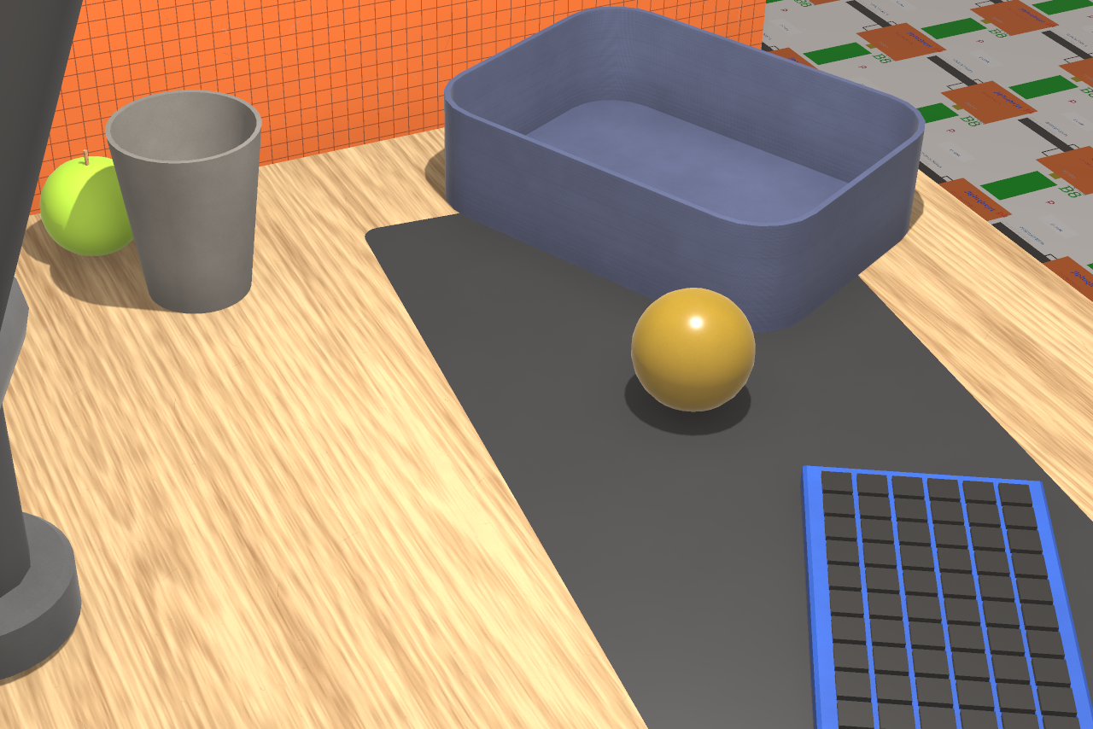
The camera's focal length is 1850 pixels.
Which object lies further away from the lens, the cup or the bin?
The bin.
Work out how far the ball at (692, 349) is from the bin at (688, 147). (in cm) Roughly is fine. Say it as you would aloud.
Thirty-three centimetres.
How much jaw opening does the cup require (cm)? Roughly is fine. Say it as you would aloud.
Eight centimetres.
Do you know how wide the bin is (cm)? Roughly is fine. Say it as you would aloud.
Thirty-two centimetres.
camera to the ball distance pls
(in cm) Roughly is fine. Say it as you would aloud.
One hundred two centimetres.
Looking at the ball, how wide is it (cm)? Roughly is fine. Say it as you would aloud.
Seven centimetres.
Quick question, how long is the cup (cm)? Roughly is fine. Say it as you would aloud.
Fourteen centimetres.
